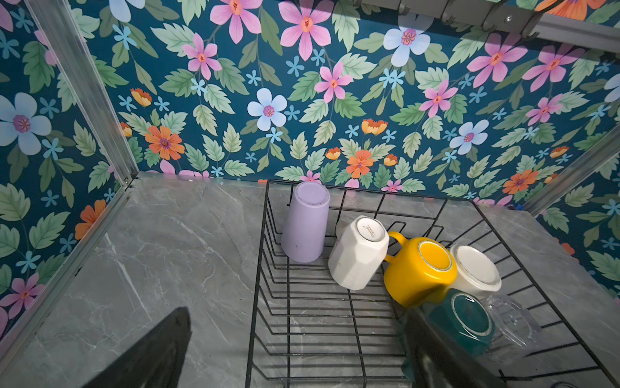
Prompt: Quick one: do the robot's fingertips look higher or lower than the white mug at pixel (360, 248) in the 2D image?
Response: The robot's fingertips are lower in the 2D image.

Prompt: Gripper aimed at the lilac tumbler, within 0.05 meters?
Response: No.

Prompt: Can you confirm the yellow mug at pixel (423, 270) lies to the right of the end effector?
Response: Yes.

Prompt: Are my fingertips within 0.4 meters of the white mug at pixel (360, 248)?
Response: Yes.

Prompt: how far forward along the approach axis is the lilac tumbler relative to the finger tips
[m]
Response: I'd say 0.238 meters.

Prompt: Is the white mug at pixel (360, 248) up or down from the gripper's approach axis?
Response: Move the gripper down.

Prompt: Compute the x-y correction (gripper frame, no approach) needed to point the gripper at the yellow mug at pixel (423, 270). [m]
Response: Shift 0.191 meters right and 0.149 meters down.

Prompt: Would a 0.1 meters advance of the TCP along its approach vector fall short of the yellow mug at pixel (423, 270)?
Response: Yes.

